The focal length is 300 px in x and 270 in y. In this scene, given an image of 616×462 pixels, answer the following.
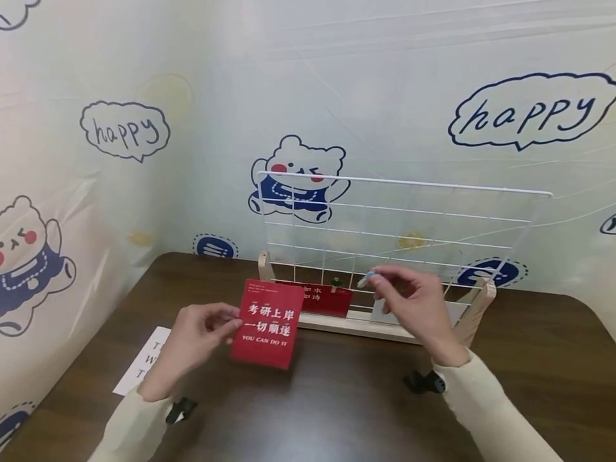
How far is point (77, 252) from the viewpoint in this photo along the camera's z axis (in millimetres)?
569

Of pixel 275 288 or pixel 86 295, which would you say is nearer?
pixel 275 288

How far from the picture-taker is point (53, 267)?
51.4 centimetres

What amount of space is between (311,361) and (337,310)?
114mm

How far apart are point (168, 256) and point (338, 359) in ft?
1.801

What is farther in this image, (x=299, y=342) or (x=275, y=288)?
(x=299, y=342)

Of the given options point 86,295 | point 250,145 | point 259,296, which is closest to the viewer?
point 259,296

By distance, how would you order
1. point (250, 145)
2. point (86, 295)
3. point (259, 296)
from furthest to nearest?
point (86, 295)
point (250, 145)
point (259, 296)

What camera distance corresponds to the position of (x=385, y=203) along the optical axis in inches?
23.06

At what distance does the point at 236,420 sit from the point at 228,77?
1.968 feet

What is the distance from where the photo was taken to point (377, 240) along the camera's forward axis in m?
0.664

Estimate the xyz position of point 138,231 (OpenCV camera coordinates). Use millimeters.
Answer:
(-409, 2, 696)

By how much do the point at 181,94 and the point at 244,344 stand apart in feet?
1.486

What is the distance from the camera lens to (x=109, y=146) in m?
0.524

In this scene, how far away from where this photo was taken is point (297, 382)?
0.530 m

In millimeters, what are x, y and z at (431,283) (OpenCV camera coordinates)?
(152, 72, 387)

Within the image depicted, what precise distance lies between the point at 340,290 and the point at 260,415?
0.867ft

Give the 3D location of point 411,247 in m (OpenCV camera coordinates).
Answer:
(0.218, 0.039, 0.656)

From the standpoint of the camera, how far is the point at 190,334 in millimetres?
390

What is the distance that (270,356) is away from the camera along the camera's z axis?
0.461 metres

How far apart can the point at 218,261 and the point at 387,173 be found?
1.703 ft

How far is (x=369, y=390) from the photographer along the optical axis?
0.535 metres
